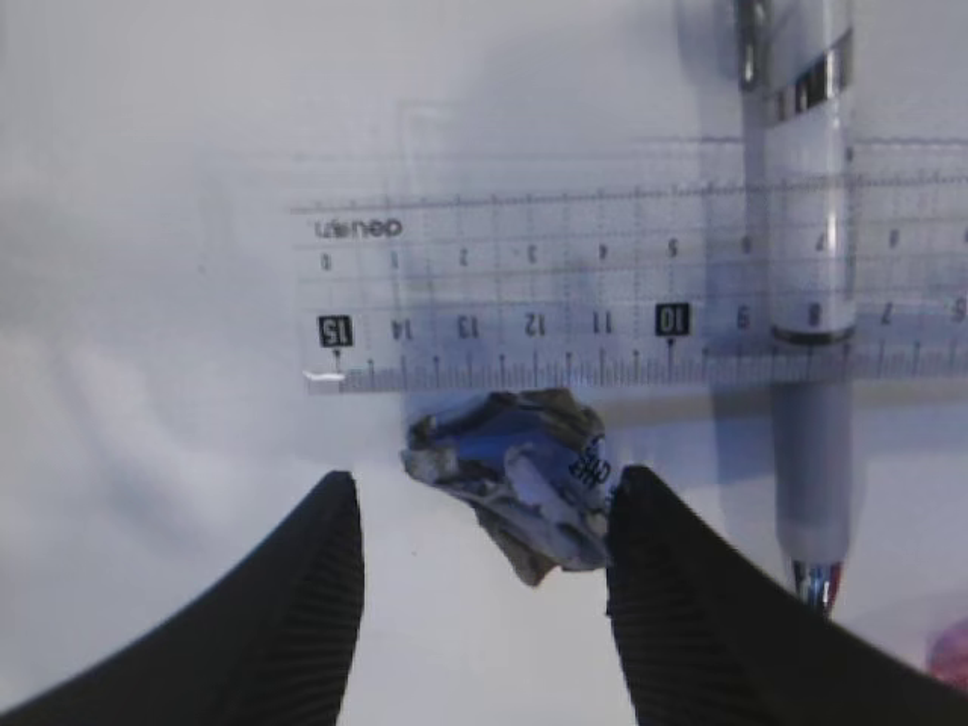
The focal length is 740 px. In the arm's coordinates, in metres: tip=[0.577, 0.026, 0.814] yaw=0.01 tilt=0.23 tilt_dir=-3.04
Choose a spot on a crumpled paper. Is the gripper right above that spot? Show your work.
Crumpled paper: at (515, 477)
Where the gripper would land: (479, 489)
Error right in the picture: about 0.006 m
Error up in the picture: about 0.004 m
Picture right, in the arm's axes = (cos(yaw), sin(yaw)) = (cos(0.01), sin(0.01)) = (1.000, 0.010)
Picture up, in the arm's axes = (-sin(yaw), cos(yaw)) = (-0.010, 1.000)
Move = error right * picture right + error up * picture up = 0.006 * (1.000, 0.010) + 0.004 * (-0.010, 1.000) = (0.006, 0.004) m
Target = tip + move = (0.577, 0.026) + (0.006, 0.004) = (0.583, 0.030) m
Distance to move = sqrt(0.006^2 + 0.004^2) = 0.007 m
Lined up (within 0.02 m)? 0.007 < 0.02, so yes
